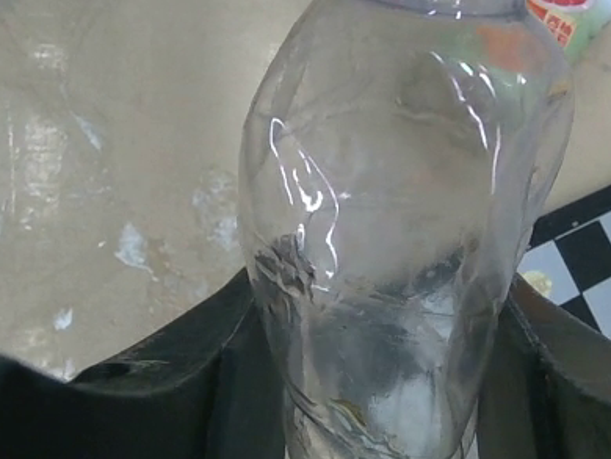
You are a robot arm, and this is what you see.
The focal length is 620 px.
1. Estimate the camera's range to point x=215, y=303. Reply in plain English.
About 10.7 centimetres from the camera.
2. 6 centimetres — is point x=27, y=423 closer than that to the camera?
Yes.
3. Which is the far one, point x=535, y=113 or point x=257, y=403? Reply in plain English.
Point x=257, y=403 is the farther one.
4. Which of these is closer to the viewer: point x=412, y=19 or point x=58, y=207? Reply in plain English.
Point x=412, y=19 is in front.
5. Can you tell how far point x=408, y=447 is from the camera? Reply in plain English.
Point x=408, y=447 sits about 9.0 centimetres away.
6. Distance between point x=27, y=423 and point x=535, y=113 please
Reply in plain English.
My estimate is 6.7 centimetres.
7. Estimate how far point x=257, y=403 lies from point x=215, y=303 in the physical scene. Reply in plain English.
approx 2.0 centimetres
